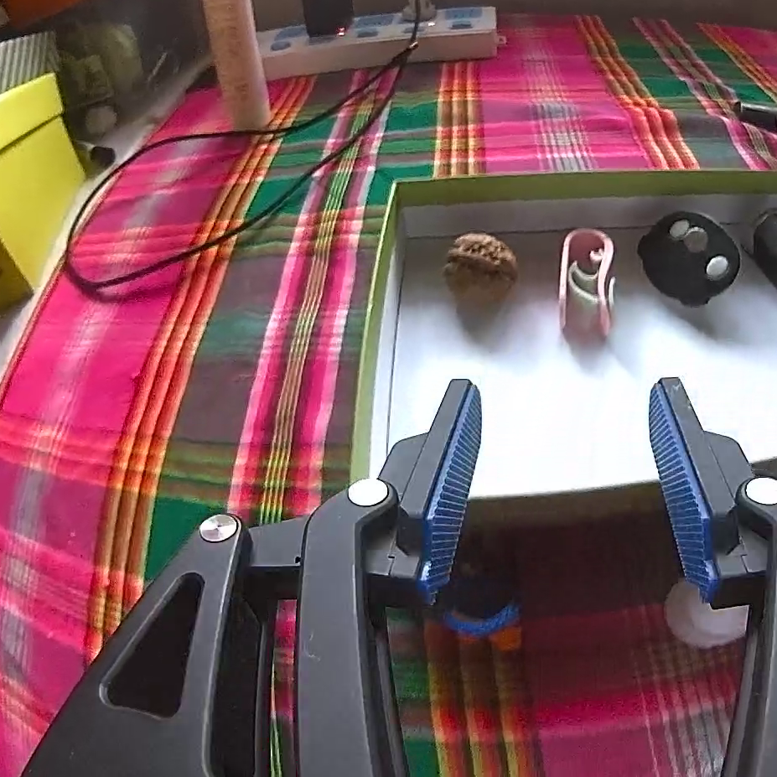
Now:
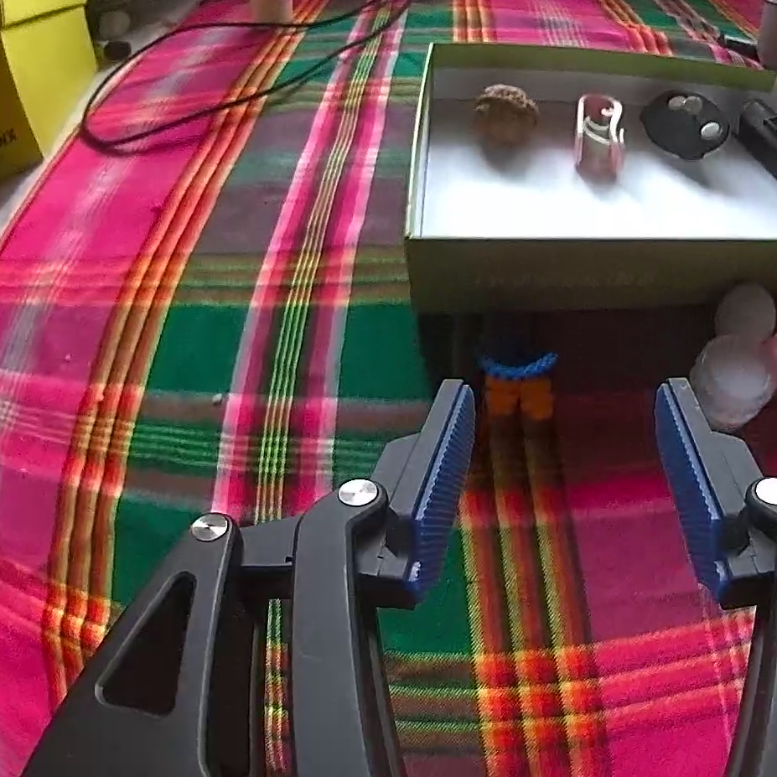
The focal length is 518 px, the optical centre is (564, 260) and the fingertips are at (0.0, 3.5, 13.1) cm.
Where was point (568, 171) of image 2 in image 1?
[553, 333]
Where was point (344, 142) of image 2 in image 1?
[313, 301]
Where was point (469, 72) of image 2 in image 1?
[443, 210]
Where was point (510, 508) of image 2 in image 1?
[479, 726]
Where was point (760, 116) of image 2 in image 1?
out of view
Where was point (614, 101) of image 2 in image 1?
[606, 237]
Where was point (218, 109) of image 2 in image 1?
[190, 252]
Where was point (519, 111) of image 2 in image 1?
[492, 270]
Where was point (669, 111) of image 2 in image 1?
[670, 244]
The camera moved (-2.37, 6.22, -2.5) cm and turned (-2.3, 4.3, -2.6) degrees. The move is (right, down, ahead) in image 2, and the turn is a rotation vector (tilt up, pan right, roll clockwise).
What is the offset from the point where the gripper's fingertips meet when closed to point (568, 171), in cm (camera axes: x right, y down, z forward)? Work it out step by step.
In image 1: (553, 333)
Lens distortion: small
Without the rotation = (553, 333) rotated by (2.3, -4.3, 2.6) degrees = (511, 311)
Shift in y = 311 - 171 = 140 px
Pixels from centre = 311 - 260 = 51 px
Depth = (focal length * move down - pixels from centre * move ahead) / shift = (518 * 6.22 - 51 * (-2.5)) / 140 = (3221.96 - (-127.5)) / 140 = 3349.46 / 140 = 23.9 cm
Right of the camera = (x - centre x) * depth / focal length = (568 - 564) * 23.9 / 518 = 0.2 cm
Down from the camera = (y - centre y) * depth / focal length = (171 - 260) * 23.9 / 518 = -4.1 cm
Offset = (right, down, depth) - fingertips = (0.2, -4.1, 23.9) - (0.0, 3.5, 13.1) = (0.2, -7.6, 10.8) cm
Between the fingers? no
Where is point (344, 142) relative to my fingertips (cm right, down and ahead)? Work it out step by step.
In image 1: (313, 301)
Lens distortion: too large to triangulate
Depth by eye: about 23.4 cm
Right of the camera: about -10.8 cm
Down from the camera: about -5.8 cm
Offset = (right, down, depth) - fingertips = (-10.8, -5.8, 23.4) - (0.0, 3.5, 13.1) = (-10.8, -9.3, 10.3) cm
Between the fingers? no
